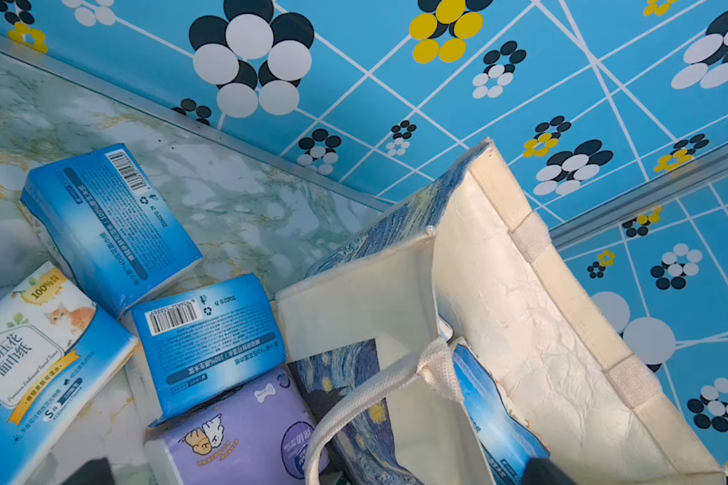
Prompt: Reading the image line by line, starting at the top like a page of text, which of the blue pack at (110, 231) or the lilac pack at (228, 460) comes earlier?
Response: the blue pack

Prompt: To put a marker next to the lilac pack at (228, 460) on the side nearest the blue pack at (110, 231), should it go on the left or right of the lilac pack at (228, 460) in the photo?
Response: left

Prompt: After rotating the image 180 degrees, does the lilac pack at (228, 460) appear to the left of the blue pack at (110, 231)?
Response: yes

